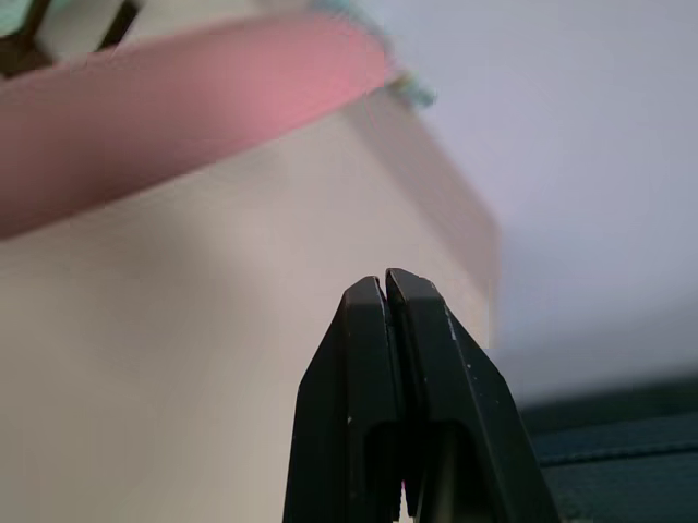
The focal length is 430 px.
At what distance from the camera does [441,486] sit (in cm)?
6.1

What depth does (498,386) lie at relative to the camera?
65 mm

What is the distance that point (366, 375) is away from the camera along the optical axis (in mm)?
63

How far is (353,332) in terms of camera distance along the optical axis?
0.070 metres

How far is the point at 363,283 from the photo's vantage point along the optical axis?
9.1 cm

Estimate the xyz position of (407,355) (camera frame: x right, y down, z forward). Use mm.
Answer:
(10, 15, 68)

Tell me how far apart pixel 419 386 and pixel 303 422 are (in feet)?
0.057

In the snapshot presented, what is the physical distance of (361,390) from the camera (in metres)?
0.061

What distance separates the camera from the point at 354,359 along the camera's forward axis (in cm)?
6.6

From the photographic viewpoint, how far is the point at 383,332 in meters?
0.070

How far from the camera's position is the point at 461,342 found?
7.1 centimetres

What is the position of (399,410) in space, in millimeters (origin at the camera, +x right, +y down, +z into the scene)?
(8, 21, 61)

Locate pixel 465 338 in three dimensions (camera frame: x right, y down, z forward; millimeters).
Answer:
(20, 13, 72)
